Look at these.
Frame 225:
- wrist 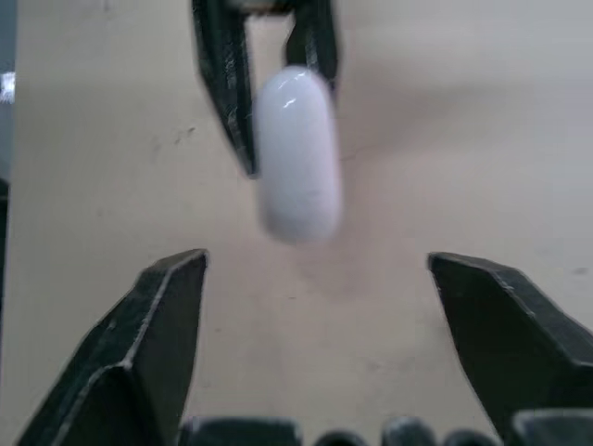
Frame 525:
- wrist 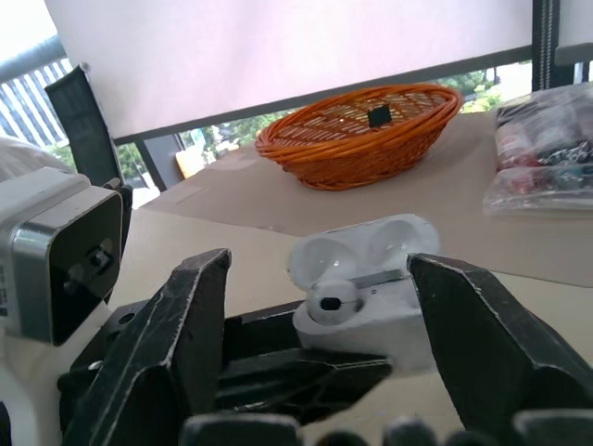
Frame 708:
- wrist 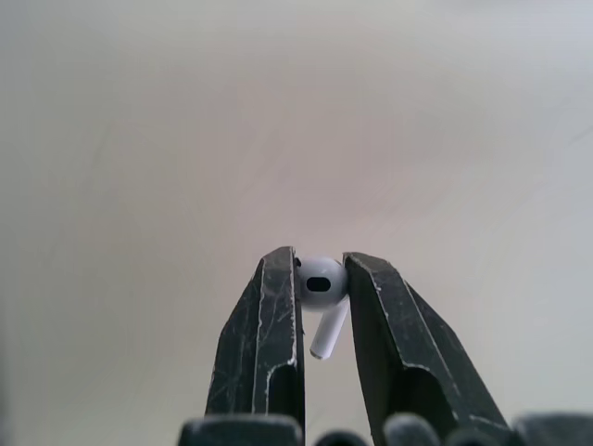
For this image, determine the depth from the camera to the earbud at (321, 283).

9.4 centimeters

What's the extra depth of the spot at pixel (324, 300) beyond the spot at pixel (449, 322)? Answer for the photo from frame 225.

5.7 centimeters

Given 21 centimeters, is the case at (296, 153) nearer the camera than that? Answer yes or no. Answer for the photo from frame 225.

Yes

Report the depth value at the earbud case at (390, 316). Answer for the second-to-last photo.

10.4 centimeters

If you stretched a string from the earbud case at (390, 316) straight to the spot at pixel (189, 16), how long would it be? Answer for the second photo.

106.2 centimeters

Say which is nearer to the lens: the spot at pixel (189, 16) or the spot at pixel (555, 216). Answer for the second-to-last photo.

The spot at pixel (555, 216)

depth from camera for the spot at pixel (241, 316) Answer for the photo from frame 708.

6.8 centimeters

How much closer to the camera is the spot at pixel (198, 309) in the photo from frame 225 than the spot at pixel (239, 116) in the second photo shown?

90.4 centimeters

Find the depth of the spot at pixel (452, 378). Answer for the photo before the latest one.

8.0 centimeters

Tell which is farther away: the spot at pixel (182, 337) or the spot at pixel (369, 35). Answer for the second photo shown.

The spot at pixel (369, 35)

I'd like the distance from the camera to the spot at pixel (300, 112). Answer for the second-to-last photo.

58.9 centimeters

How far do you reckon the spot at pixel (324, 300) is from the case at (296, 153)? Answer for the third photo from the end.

7.5 centimeters

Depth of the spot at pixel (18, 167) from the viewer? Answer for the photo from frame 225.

17.6 centimeters

